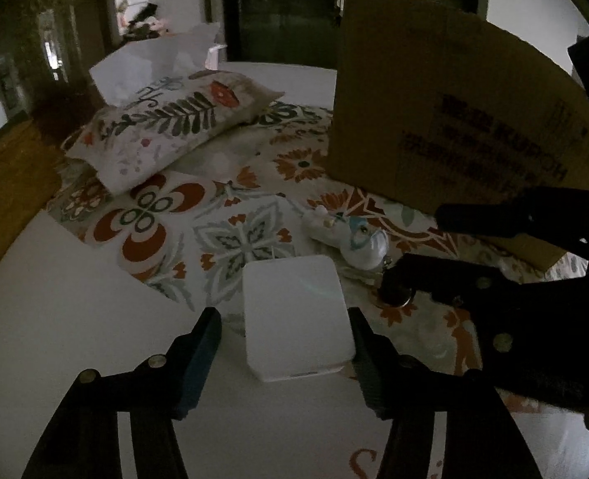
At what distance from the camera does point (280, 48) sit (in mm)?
1243

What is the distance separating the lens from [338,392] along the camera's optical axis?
0.330ft

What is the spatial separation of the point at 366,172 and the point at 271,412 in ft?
0.536

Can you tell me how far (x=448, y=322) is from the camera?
0.123 meters

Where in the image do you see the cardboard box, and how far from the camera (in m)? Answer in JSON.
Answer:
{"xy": [449, 113], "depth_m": 0.116}

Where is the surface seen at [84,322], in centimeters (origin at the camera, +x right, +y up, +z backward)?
(-12.9, -5.0, -11.0)

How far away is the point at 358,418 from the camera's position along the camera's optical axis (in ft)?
0.302

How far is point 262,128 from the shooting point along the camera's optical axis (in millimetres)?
257

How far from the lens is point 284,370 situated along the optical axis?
88 mm

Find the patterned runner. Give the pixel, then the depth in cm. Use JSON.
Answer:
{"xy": [149, 220], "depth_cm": 16.5}

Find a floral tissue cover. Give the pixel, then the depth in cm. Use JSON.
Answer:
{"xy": [169, 129], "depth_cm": 18.0}

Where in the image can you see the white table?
(58, 319)

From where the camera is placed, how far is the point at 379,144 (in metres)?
0.155

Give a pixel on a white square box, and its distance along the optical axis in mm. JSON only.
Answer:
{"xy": [297, 315], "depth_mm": 102}

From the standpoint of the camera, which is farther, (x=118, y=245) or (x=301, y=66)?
(x=301, y=66)

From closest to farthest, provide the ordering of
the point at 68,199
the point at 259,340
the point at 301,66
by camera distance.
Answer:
the point at 259,340 < the point at 68,199 < the point at 301,66

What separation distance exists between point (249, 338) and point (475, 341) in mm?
130

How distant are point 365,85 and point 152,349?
191 millimetres

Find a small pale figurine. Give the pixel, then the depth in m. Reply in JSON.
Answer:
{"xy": [350, 237], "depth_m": 0.132}

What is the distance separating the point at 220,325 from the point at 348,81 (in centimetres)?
15.7

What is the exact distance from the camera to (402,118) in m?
0.135

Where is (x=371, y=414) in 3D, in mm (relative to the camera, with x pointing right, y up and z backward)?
(37, -80, -93)

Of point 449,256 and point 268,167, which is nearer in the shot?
point 449,256
